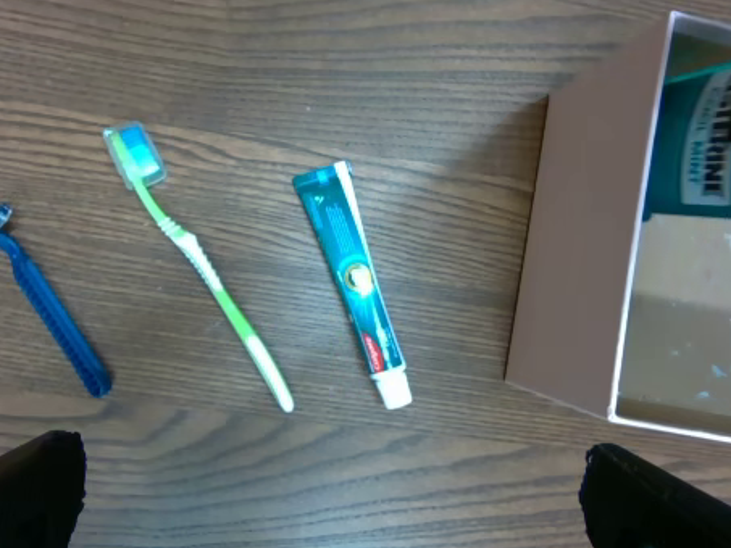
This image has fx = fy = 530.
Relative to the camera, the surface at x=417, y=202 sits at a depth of 32.3 cm.
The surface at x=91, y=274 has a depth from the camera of 28.6 cm.
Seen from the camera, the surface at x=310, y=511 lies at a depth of 30.4 cm.
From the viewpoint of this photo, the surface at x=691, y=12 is 36.3 cm away.
